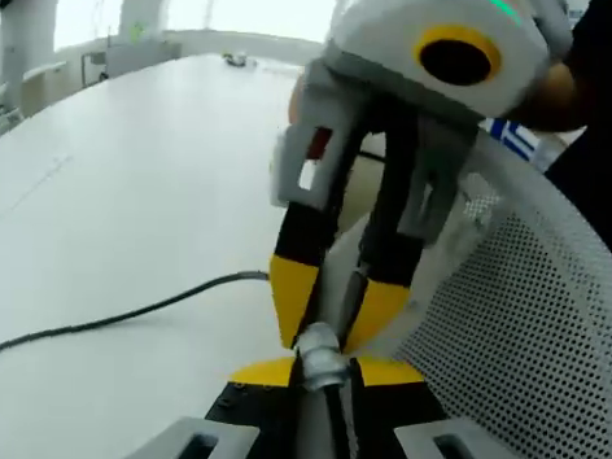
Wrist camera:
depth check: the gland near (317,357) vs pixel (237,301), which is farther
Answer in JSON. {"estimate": "pixel (237,301)"}
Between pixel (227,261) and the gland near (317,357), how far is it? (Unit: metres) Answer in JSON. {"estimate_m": 0.226}
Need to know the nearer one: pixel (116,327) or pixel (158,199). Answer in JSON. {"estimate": "pixel (116,327)"}
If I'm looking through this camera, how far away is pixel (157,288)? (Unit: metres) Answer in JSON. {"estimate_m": 0.267}
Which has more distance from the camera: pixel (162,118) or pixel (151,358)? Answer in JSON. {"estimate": "pixel (162,118)"}
